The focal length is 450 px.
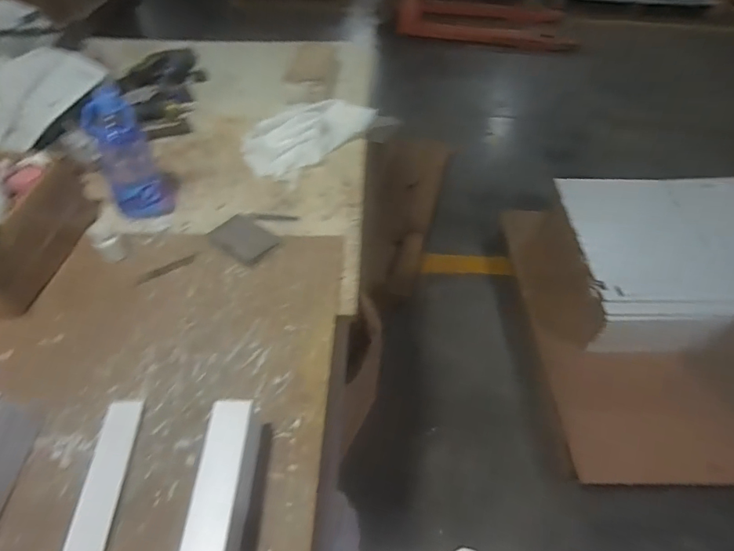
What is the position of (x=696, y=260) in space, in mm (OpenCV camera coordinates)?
(1153, -53, 1588)

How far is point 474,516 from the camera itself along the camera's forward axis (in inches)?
53.50

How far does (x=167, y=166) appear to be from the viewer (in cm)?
94.0

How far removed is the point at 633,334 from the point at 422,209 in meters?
1.10

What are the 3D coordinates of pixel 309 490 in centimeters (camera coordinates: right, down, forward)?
(-6.5, 24.2, 51.1)

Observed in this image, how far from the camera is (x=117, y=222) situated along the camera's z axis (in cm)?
78.6

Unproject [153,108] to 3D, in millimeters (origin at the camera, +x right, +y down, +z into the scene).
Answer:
(-516, -402, 1097)

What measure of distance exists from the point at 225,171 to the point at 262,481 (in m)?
0.64

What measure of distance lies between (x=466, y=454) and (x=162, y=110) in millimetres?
1313

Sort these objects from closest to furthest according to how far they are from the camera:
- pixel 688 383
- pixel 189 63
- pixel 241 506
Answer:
1. pixel 241 506
2. pixel 189 63
3. pixel 688 383

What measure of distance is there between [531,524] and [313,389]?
1097 millimetres

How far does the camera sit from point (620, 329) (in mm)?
1423

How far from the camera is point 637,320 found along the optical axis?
142.8 centimetres

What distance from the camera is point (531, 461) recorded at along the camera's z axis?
141.6 centimetres

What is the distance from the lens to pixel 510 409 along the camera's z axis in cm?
151.3

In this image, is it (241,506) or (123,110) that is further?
(123,110)

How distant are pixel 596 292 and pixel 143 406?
138.4cm

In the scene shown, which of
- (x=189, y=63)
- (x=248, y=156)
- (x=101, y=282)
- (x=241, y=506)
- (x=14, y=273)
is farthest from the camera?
(x=189, y=63)

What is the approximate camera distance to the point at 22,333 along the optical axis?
26.35 inches

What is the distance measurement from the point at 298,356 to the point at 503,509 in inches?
42.26

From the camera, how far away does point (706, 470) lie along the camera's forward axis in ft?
4.46

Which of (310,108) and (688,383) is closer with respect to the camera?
(310,108)
